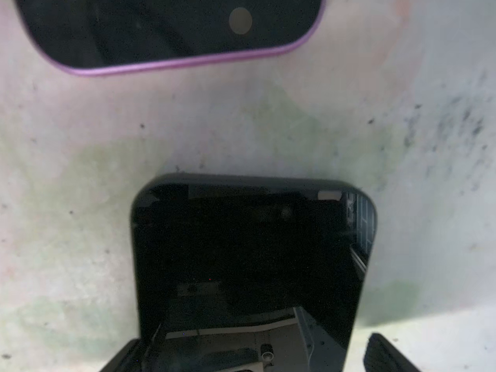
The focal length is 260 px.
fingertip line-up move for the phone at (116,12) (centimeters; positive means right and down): [-3.0, -9.6]
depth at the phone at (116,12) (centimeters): 6.1
